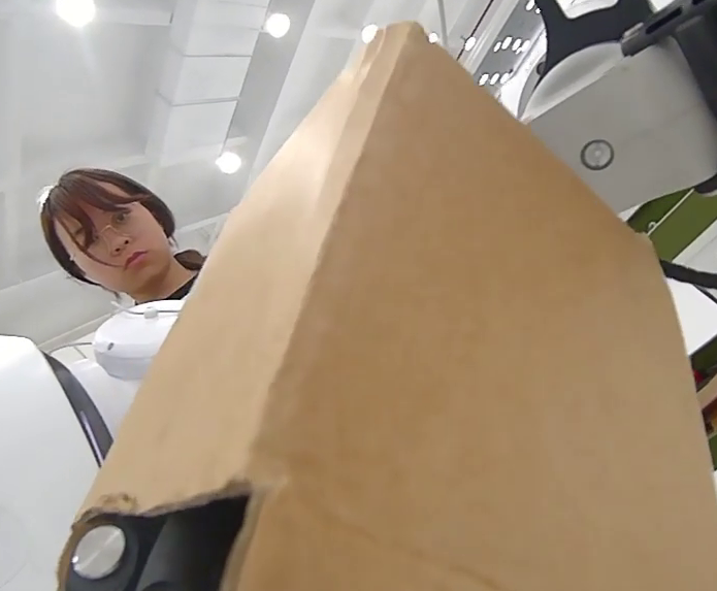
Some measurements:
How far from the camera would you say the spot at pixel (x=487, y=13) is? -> 18.6 ft
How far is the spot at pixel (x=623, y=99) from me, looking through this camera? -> 0.4 ft
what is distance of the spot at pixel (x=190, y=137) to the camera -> 14.6 ft
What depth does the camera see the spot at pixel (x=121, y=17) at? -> 11.7 ft
